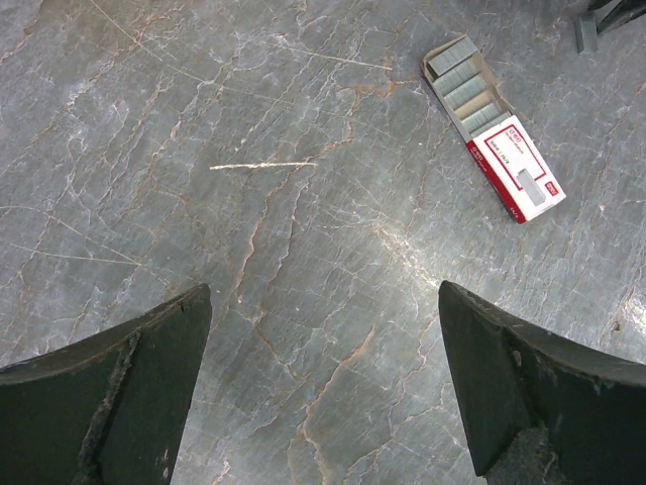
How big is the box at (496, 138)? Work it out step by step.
Real span ≈ 13.6 cm
Endpoints: (442, 47), (541, 213)
Span in the image = √((541 − 442)² + (213 − 47)²) = 193 px
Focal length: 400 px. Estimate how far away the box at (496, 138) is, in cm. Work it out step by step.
Depth = focal length × real span ÷ span in the image = 400 × 13.6 ÷ 193 = 28.2 cm
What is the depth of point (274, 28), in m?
0.271
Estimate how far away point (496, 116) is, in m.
0.289
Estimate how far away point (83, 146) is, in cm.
24.6
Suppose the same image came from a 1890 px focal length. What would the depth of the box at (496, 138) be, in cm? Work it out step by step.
Depth = focal length × real span ÷ span in the image = 1890 × 13.6 ÷ 193 = 133.2 cm
